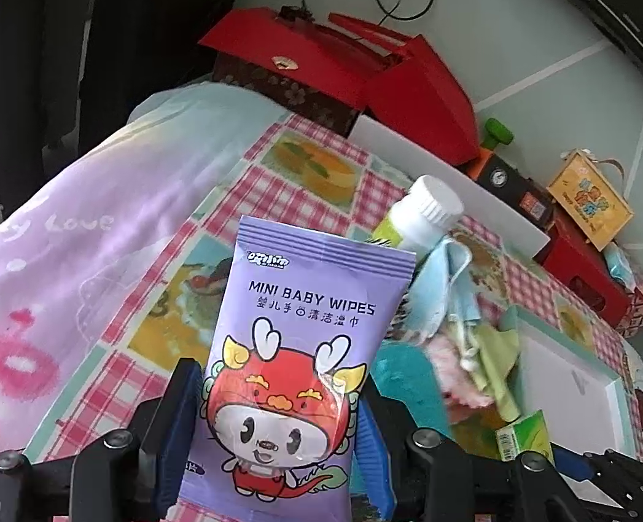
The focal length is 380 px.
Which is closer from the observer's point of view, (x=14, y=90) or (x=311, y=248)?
(x=311, y=248)

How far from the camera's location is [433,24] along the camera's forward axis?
690 mm

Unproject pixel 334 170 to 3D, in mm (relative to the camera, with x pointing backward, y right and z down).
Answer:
(-461, 18, -112)

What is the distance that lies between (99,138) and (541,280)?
879 mm

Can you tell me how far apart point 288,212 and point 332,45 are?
438mm

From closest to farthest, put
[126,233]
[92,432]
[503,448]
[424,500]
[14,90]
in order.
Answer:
[424,500] → [92,432] → [503,448] → [126,233] → [14,90]

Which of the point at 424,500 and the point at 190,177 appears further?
the point at 190,177

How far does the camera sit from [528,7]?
23.74 inches

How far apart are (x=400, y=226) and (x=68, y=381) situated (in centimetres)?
28.9

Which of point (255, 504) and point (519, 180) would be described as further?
point (519, 180)

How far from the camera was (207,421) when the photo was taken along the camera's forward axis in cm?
9.7

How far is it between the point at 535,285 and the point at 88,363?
0.586 m

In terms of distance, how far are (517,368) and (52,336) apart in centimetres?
39.8

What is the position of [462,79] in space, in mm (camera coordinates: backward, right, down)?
(-754, 334, -411)

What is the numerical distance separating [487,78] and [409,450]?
0.882 metres

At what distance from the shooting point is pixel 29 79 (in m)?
0.383

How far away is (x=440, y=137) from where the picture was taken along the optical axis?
0.566 metres

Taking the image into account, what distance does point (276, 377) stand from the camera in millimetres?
100

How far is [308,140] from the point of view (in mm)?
483

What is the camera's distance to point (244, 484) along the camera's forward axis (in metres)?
0.092

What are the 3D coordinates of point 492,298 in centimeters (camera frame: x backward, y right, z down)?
(-44.5, 22.0, 4.5)

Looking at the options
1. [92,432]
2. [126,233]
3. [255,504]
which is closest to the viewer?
[255,504]

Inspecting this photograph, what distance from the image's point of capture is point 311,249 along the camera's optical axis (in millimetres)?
110
